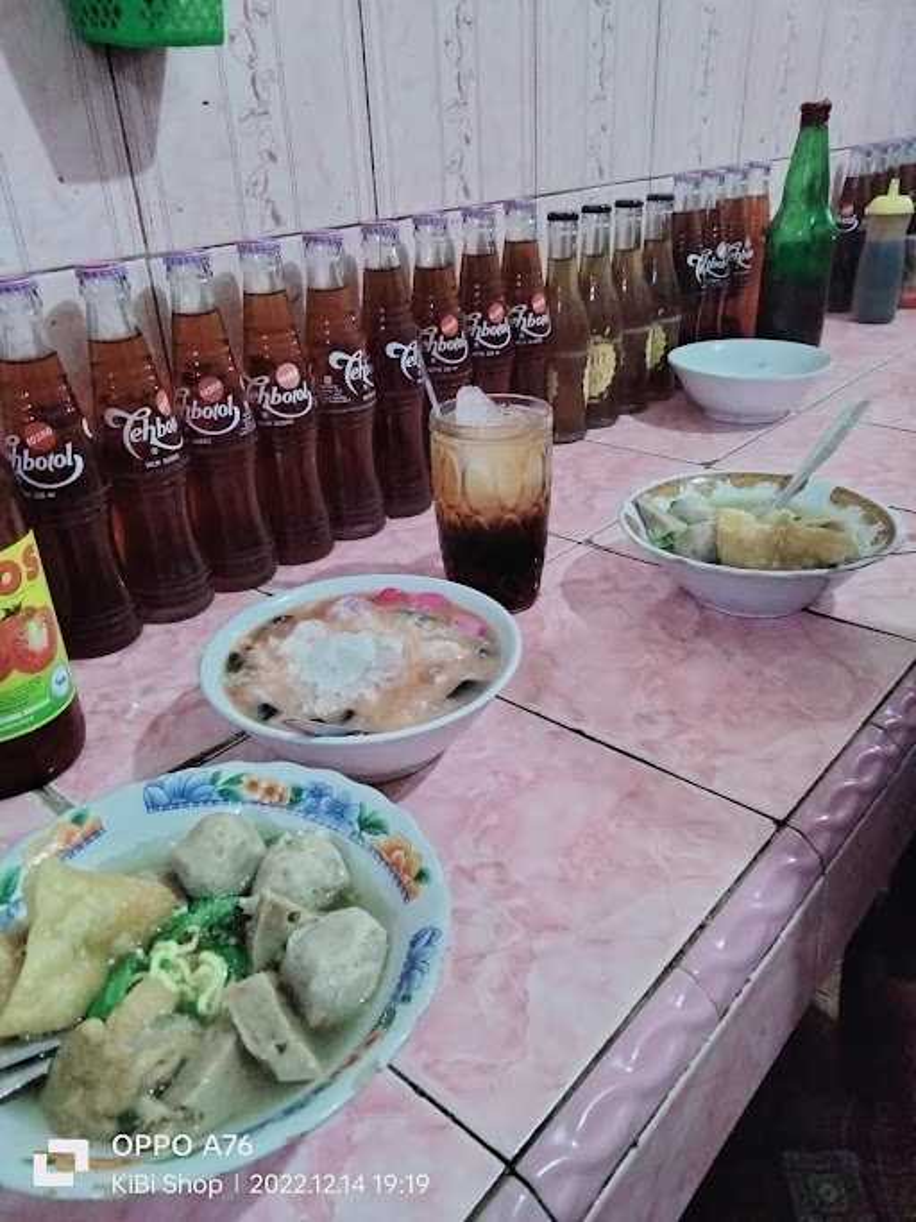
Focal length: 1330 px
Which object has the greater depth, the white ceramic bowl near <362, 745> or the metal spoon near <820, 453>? The metal spoon
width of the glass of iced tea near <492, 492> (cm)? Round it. 7 cm
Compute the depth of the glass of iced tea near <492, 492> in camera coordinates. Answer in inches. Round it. 34 in
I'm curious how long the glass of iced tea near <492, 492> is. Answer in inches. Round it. 5 in
